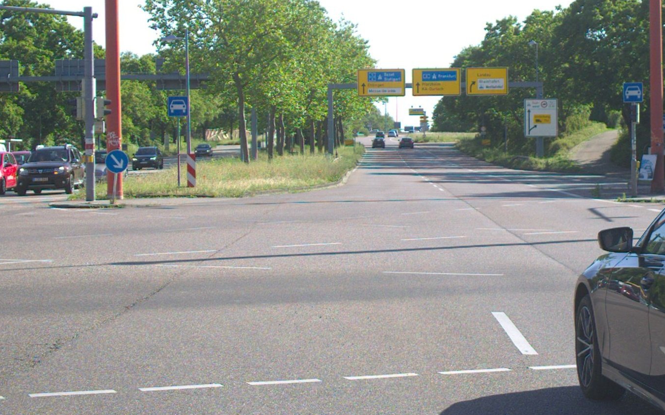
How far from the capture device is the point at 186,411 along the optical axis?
395 inches

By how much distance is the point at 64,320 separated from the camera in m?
14.9

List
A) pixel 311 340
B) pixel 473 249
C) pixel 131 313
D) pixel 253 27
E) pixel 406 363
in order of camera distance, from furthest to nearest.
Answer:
pixel 253 27 → pixel 473 249 → pixel 131 313 → pixel 311 340 → pixel 406 363

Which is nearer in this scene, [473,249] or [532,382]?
[532,382]

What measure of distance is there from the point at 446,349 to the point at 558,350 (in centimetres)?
86

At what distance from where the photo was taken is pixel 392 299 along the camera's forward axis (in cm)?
1706

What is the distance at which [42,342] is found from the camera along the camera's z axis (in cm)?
1329

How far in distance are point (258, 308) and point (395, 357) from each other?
366cm

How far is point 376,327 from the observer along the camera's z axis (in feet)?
47.2

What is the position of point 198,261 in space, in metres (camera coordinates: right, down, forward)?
(-1.76, 0.71, 22.14)

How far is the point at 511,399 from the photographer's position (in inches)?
411

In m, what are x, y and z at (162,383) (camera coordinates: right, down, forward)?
(-1.13, 1.16, 11.20)

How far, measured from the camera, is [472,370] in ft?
38.8

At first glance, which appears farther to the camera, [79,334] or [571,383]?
[79,334]

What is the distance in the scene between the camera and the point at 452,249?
24999mm

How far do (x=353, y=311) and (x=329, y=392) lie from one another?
191 inches

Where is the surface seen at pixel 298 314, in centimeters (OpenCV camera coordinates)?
(-32, 98, 1551)

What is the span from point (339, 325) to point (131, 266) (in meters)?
7.17

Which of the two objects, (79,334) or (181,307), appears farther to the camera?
(181,307)

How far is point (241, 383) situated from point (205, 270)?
9.42 metres

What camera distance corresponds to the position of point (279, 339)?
13537 mm

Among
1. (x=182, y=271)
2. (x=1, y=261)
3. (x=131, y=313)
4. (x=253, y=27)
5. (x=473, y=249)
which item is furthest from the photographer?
(x=253, y=27)

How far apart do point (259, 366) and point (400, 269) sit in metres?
8.78
